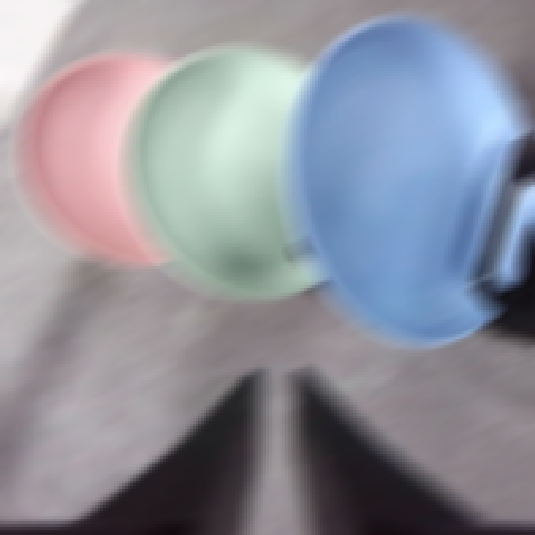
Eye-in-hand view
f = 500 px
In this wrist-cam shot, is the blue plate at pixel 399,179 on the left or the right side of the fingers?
right
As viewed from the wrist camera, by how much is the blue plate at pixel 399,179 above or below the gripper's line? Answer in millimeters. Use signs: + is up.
5
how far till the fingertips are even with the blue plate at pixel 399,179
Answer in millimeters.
227
